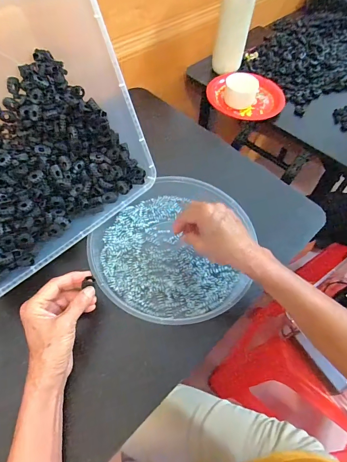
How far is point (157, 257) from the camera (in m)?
0.429
